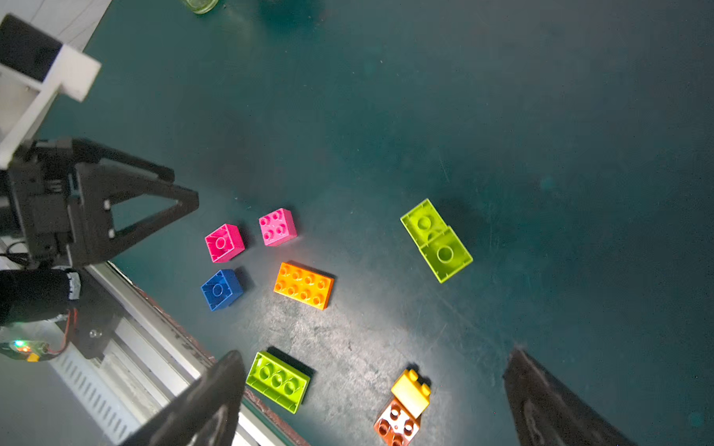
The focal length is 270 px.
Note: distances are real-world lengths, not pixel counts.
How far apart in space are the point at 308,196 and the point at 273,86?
0.526 ft

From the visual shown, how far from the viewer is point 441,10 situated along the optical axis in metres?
0.31

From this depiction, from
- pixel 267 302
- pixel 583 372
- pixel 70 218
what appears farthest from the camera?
pixel 267 302

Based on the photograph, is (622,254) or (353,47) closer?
(622,254)

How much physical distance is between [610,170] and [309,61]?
36.4 centimetres

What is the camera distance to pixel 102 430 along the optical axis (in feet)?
1.19

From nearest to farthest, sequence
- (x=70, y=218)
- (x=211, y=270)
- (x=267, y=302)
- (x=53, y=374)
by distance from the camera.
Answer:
(x=70, y=218), (x=267, y=302), (x=211, y=270), (x=53, y=374)

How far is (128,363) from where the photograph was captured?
0.37m

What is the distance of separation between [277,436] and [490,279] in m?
0.27

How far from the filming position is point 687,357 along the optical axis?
0.21 meters

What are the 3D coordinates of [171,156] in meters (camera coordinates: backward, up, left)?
(-0.403, 0.092, 0.272)

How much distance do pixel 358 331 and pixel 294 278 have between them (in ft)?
0.29

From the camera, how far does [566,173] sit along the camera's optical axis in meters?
0.25

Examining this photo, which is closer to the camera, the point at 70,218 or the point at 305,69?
the point at 70,218

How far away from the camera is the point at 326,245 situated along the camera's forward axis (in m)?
0.31

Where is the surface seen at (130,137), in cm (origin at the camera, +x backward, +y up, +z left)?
(-43.3, 12.5, 35.4)

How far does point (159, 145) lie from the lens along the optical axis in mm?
412

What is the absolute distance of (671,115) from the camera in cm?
23.1

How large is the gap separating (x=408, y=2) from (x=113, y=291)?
0.53m

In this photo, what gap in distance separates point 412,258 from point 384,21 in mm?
282

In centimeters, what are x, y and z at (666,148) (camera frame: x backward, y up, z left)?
(-22.8, 6.4, -28.7)

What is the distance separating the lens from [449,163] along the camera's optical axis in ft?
0.93

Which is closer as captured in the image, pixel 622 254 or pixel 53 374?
pixel 622 254
